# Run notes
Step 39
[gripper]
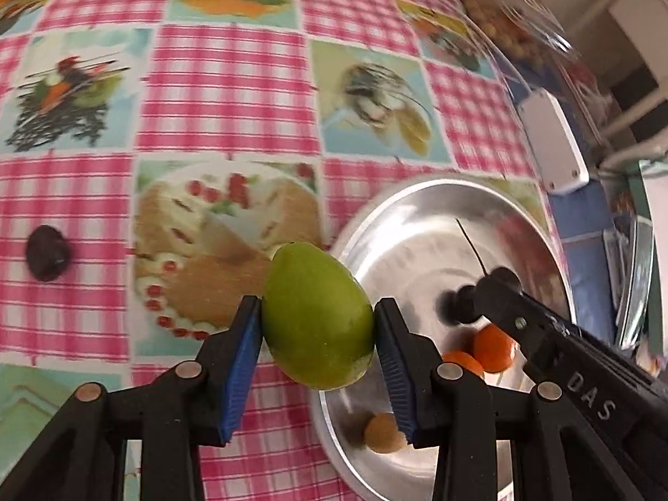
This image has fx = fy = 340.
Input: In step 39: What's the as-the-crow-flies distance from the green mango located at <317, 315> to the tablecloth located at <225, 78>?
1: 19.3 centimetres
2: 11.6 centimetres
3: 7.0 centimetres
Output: 1
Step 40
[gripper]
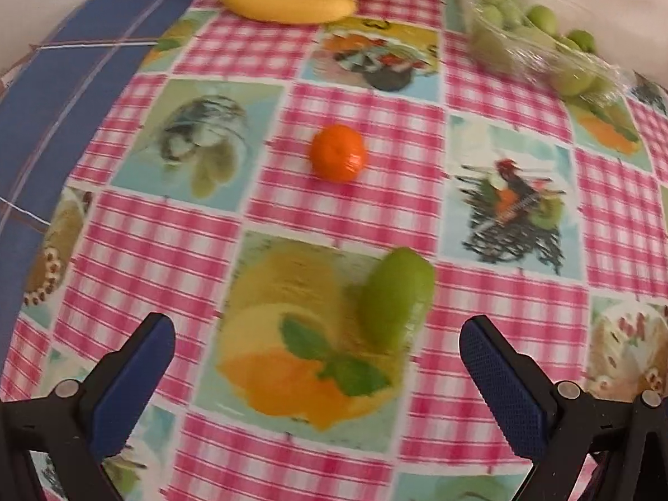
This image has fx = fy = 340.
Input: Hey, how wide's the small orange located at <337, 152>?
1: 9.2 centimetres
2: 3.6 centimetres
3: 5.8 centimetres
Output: 2
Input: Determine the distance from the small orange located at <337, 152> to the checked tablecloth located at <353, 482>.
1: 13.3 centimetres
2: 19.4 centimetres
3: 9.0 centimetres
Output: 2
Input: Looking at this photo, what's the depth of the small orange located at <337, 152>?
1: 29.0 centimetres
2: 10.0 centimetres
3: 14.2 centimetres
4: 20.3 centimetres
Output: 4
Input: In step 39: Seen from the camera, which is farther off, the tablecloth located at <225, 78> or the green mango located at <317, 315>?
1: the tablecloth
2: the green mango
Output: 1
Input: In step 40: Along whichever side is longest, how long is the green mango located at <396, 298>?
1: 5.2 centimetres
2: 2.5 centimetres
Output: 1
